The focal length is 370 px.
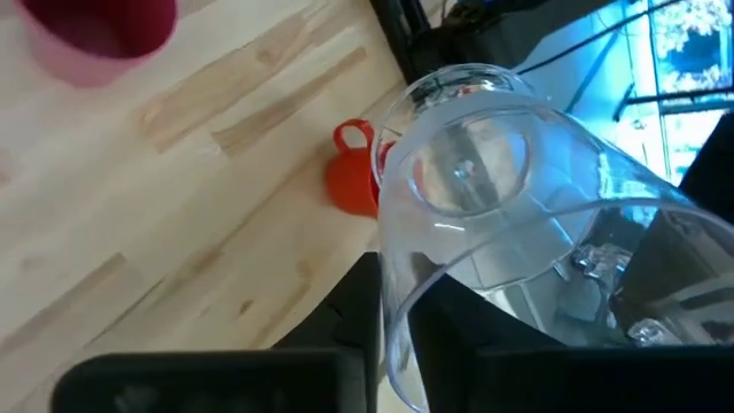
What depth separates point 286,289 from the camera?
43.3 cm

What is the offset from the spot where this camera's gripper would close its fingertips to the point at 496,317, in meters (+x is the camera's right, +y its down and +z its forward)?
(0.014, 0.002, -0.040)

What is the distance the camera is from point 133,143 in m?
0.32

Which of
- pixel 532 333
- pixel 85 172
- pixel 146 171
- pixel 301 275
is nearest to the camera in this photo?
pixel 532 333

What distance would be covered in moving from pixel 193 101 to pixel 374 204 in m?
0.20

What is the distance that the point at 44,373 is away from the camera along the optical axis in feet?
0.95

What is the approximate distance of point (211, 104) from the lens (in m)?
0.36

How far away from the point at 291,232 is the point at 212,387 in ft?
1.33

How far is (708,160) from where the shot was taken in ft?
0.43

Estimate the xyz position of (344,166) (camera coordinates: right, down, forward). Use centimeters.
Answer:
(-2.4, -4.5, 42.2)

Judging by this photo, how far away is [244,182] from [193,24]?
0.514ft

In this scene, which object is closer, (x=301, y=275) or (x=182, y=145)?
(x=182, y=145)

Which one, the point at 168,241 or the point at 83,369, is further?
the point at 168,241

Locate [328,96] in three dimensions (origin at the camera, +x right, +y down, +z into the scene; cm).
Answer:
(-4.5, -13.4, 45.6)

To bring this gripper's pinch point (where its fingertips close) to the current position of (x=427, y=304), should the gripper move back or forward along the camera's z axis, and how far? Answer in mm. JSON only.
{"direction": "back", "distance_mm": 26}

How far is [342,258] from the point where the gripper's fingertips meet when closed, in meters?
0.38

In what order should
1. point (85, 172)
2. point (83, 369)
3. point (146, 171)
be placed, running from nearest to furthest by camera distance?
1. point (83, 369)
2. point (85, 172)
3. point (146, 171)

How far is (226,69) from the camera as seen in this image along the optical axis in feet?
1.22

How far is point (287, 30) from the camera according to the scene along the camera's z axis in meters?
0.41

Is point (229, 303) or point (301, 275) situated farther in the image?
point (301, 275)

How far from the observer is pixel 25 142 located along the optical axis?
0.904 ft

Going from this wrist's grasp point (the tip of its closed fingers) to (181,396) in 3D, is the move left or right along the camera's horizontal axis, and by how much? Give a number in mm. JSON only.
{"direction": "left", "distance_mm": 28}

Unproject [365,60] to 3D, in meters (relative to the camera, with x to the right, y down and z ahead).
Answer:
(0.000, -0.193, 0.491)

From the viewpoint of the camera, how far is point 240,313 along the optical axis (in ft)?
1.30

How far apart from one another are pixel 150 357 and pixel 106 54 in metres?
0.36

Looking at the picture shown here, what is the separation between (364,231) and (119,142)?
11.66 inches

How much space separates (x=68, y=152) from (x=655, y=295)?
37.7 centimetres
